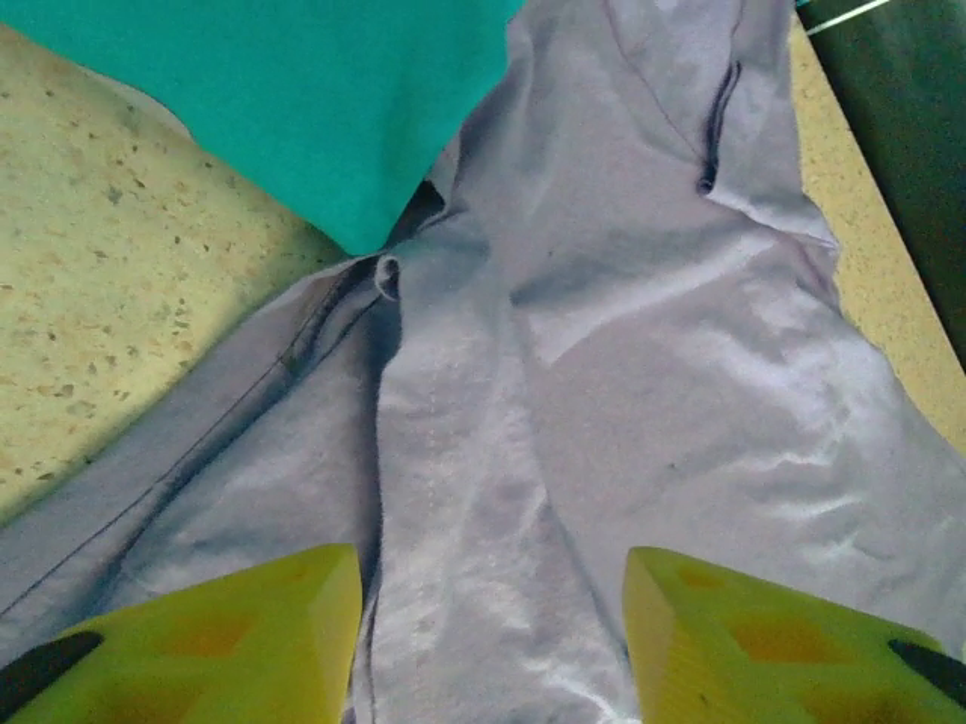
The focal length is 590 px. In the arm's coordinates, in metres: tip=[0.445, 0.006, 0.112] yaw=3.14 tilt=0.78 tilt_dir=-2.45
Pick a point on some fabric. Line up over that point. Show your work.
Fabric: pixel (606, 358)
Spot straight below the gripper: (292, 477)
Gap right in the picture ≈ 0.128 m
Gap up in the picture ≈ 0.034 m
Picture right, in the arm's axes = (cos(yaw), sin(yaw)) = (cos(3.14), sin(3.14)) = (-1.000, 0.002)
Picture up, in the arm's axes = (-sin(yaw), cos(yaw)) = (-0.002, -1.000)
Move = gap right × picture right + gap up × picture up = 0.128 × (-1.000, 0.002) + 0.034 × (-0.002, -1.000) = (-0.128, -0.034) m
New position = tip + move = (0.445, 0.006) + (-0.128, -0.034) = (0.317, -0.028) m
Length of the move = √((-0.128)² + (-0.034)²) = 0.132 m
Lined up before the move (within 0.02 m)? 0.132 ≥ 0.02, so no
